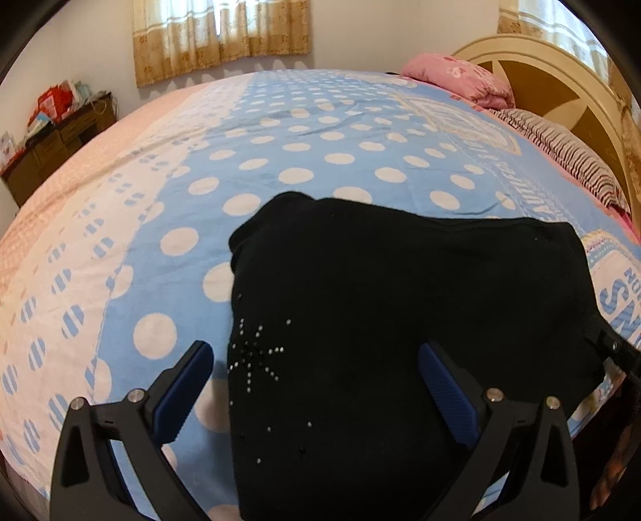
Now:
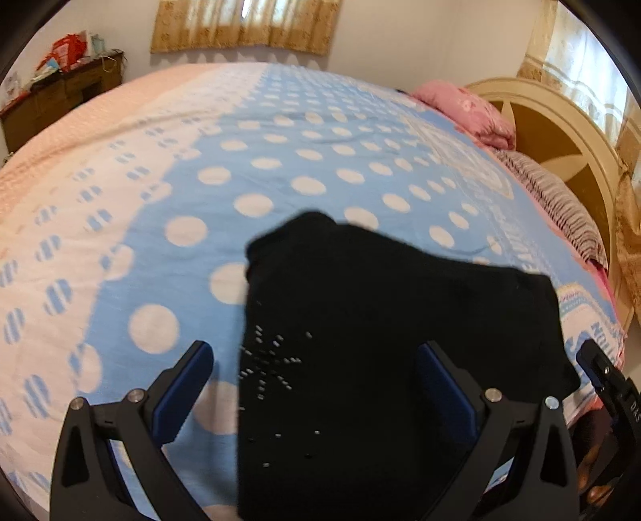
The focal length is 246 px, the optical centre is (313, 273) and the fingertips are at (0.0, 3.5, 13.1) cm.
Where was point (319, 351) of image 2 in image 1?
[306, 335]
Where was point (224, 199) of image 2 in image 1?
[213, 205]
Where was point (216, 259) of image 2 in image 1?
[207, 261]
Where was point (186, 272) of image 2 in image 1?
[180, 279]
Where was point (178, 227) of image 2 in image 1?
[171, 239]
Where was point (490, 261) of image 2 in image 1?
[502, 217]
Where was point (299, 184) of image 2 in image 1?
[286, 176]
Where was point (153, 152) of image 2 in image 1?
[147, 177]
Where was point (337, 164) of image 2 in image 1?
[326, 150]
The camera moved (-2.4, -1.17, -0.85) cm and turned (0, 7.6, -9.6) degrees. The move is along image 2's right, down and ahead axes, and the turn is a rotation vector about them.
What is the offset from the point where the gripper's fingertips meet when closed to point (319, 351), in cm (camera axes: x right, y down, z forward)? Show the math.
Match in image 1: (306, 335)
Lens distortion: small
Without the rotation = (306, 335) rotated by (0, -7.6, 9.6) degrees = (263, 331)
Disparity in x = 263 − 319 = -56 px
Pixels from centre = 263 − 313 = -50 px
Depth = (focal length × move right − pixels from centre × move ahead) / disparity = (246 × (-2.4) − (-50) × (-0.85)) / (-56) = (-590.4 − 42.5) / (-56) = -632.9 / (-56) = 11.3 cm
Right of the camera = (x − centre x) × depth / focal length = (319 − 313) × 11.3 / 246 = 0.3 cm
Down from the camera = (y − centre y) × depth / focal length = (351 − 273) × 11.3 / 246 = 3.6 cm
From the fingertips = (right, down, depth) − fingertips = (0.3, 3.6, 11.3) − (0.0, 3.5, 13.1) = (0.3, 0.1, -1.8) cm
Between the fingers? yes
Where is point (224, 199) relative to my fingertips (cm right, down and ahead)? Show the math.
Match in image 1: (213, 205)
Lens distortion: small
Without the rotation = (213, 205) rotated by (0, -7.6, 9.6) degrees = (187, 181)
Disparity in x = 187 − 224 = -37 px
Pixels from centre = 187 − 313 = -126 px
Depth = (focal length × move right − pixels from centre × move ahead) / disparity = (246 × (-2.4) − (-126) × (-0.85)) / (-37) = (-590.4 − 107.1) / (-37) = -697.5 / (-37) = 18.9 cm
Right of the camera ≈ -7.3 cm
Down from the camera ≈ -6.1 cm
From the fingertips = (right, down, depth) − fingertips = (-7.3, -6.1, 18.9) − (0.0, 3.5, 13.1) = (-7.3, -9.6, 5.8) cm
Between the fingers? no
